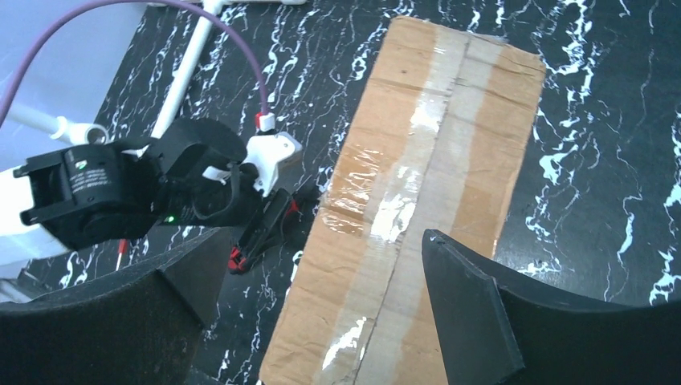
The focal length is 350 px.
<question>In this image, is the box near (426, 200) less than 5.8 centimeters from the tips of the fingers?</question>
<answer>no</answer>
